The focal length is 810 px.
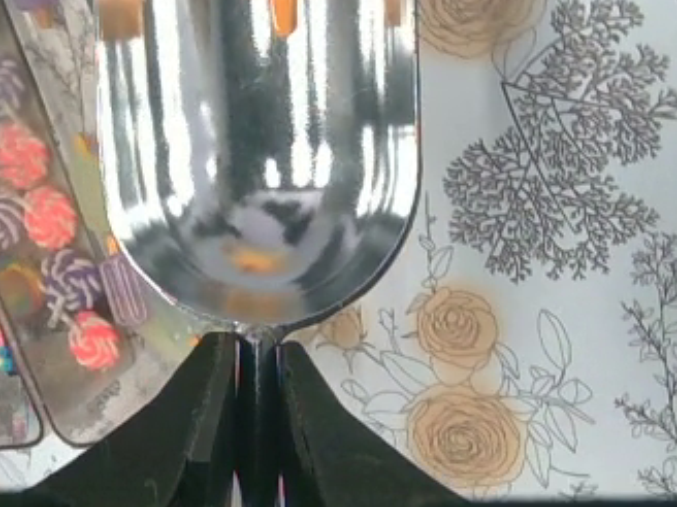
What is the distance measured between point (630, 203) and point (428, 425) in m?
0.100

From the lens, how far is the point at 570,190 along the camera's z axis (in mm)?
244

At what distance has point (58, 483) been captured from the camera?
78 mm

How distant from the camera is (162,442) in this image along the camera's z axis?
0.091 m

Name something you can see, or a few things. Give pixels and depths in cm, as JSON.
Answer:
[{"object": "metal scoop", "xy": [256, 145], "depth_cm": 14.2}]

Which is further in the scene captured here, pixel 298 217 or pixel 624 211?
pixel 624 211

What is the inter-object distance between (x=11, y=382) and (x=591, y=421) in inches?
9.14

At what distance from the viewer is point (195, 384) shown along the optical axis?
113 mm

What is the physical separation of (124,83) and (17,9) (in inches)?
6.45

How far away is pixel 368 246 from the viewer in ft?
0.464

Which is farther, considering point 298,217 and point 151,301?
point 151,301

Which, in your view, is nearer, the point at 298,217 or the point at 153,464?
the point at 153,464

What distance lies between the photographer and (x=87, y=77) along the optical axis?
0.276m

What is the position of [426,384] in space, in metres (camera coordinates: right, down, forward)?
(0.029, 0.044, 0.278)

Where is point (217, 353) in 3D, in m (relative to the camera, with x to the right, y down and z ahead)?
(-0.019, 0.016, 0.129)

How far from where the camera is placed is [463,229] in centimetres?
25.7

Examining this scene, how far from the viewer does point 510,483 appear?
0.281 meters

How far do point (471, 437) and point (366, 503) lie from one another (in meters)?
0.214
